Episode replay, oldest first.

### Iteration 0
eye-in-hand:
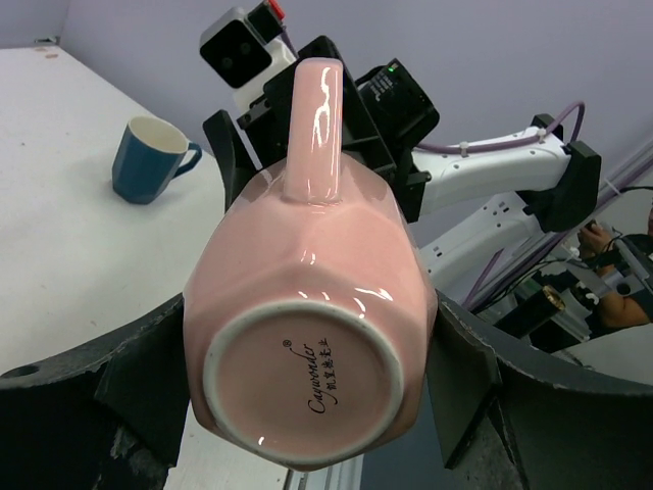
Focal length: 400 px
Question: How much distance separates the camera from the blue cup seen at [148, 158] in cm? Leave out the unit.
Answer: 52.9

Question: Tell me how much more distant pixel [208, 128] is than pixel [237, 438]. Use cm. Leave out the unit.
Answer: 20.1

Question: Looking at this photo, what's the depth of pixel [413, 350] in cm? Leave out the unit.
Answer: 9.1

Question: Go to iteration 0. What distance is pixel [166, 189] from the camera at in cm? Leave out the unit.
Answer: 65.4

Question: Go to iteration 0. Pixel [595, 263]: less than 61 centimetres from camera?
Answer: nope


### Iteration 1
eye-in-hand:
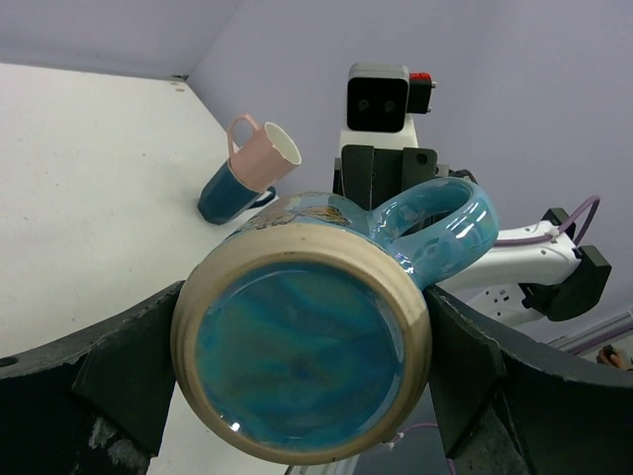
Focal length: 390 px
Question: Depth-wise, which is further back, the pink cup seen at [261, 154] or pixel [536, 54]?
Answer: pixel [536, 54]

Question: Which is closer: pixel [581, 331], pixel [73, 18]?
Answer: pixel [73, 18]

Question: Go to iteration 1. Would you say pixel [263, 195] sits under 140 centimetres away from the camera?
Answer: yep

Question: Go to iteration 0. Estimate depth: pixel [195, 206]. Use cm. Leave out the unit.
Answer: 66.9

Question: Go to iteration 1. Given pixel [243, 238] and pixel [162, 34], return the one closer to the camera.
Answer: pixel [243, 238]

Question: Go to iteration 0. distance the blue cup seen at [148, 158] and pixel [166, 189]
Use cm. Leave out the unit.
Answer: 13.0

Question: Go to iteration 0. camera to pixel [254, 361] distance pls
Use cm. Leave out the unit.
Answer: 8.9

